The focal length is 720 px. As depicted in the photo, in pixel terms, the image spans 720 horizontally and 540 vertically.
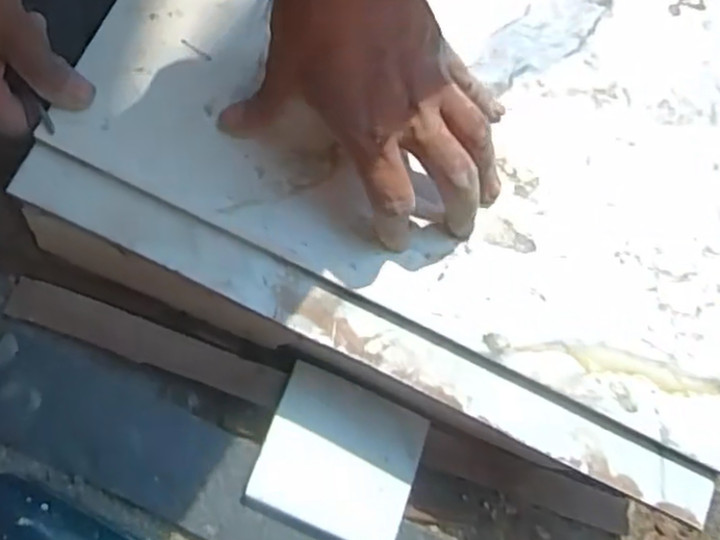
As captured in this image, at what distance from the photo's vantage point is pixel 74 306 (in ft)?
1.379

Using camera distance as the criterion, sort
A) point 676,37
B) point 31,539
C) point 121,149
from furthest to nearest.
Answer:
point 676,37, point 121,149, point 31,539

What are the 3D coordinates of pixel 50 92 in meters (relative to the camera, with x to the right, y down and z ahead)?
(-0.164, -0.095, 0.361)

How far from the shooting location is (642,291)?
41.8cm

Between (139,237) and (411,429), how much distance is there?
0.655ft

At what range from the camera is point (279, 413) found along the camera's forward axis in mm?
427

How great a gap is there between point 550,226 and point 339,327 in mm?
129

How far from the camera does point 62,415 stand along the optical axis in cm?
40.2

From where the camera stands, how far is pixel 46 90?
360mm

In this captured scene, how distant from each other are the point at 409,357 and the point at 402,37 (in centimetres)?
16.1

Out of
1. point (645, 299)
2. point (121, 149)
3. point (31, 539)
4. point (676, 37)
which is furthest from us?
point (676, 37)

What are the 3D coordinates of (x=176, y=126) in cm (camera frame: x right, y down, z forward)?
(-10.1, -7.9, 38.4)

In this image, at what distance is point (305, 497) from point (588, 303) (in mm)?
190

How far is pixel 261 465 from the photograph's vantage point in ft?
1.373

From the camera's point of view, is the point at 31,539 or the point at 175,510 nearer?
the point at 31,539

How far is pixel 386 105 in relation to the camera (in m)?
0.330

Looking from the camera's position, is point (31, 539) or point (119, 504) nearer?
point (31, 539)

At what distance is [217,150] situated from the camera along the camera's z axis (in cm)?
38.6

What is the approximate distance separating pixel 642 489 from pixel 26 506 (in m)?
0.310

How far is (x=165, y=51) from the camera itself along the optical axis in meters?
0.391

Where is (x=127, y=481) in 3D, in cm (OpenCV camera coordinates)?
(-13.4, 12.2, 40.4)

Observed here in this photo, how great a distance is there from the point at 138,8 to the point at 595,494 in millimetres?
400
